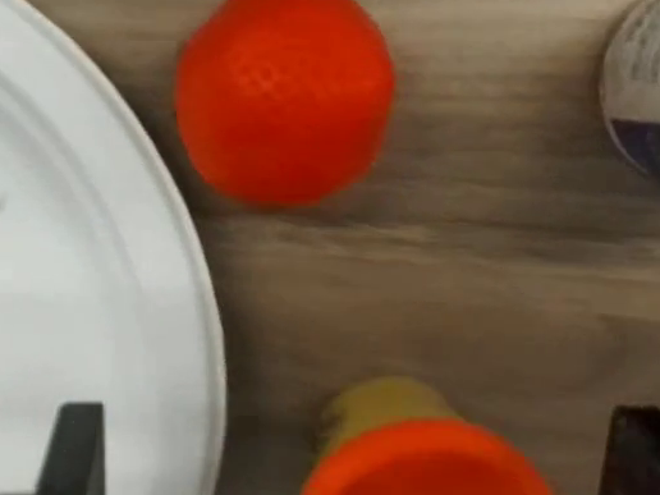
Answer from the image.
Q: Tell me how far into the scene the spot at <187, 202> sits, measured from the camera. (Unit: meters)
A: 0.220 m.
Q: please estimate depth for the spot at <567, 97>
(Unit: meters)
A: 0.223 m.
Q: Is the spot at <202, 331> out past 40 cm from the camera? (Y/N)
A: N.
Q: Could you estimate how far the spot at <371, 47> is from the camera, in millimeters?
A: 175 mm.
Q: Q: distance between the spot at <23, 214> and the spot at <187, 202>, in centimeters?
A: 3.9 cm.
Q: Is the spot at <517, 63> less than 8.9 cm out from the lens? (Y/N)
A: N.
